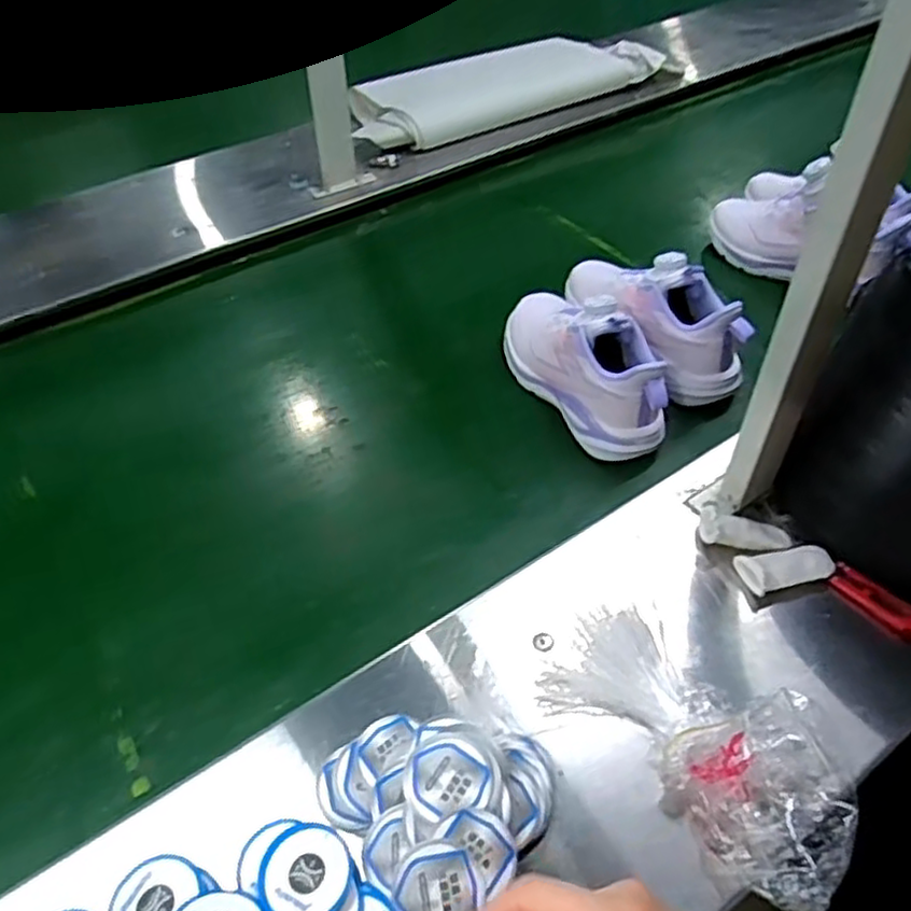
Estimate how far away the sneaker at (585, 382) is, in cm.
68.1
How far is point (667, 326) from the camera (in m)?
0.70
